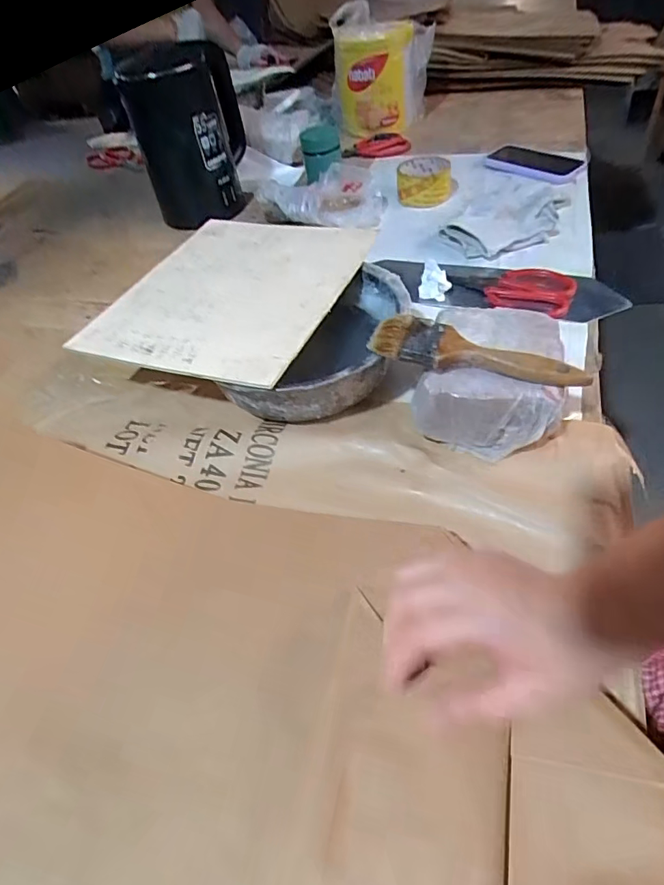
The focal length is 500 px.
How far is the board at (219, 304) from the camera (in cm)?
53.8
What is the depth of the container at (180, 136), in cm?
83.3
